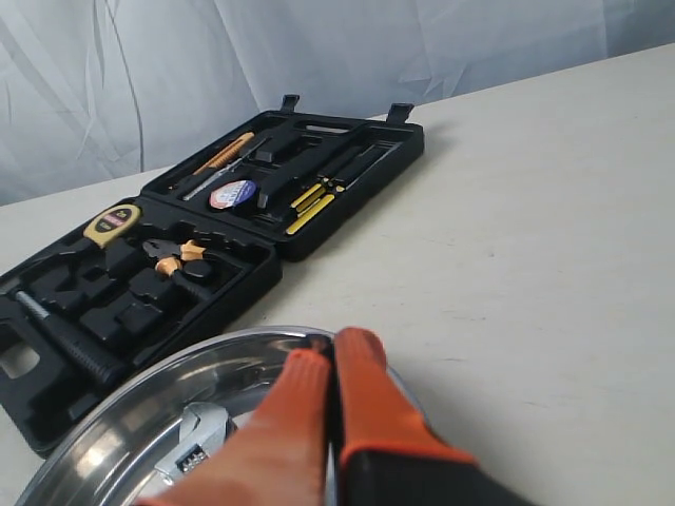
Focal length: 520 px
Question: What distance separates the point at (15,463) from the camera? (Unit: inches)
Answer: Roughly 13.9 inches from the viewpoint.

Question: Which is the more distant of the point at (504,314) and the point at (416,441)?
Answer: The point at (504,314) is the farther one.

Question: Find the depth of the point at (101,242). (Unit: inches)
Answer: Looks like 20.6 inches.

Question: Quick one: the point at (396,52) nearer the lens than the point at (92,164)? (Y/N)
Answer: Y

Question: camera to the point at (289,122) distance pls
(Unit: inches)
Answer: I'd say 25.8 inches.

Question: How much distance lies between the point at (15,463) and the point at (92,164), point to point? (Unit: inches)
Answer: 22.4 inches

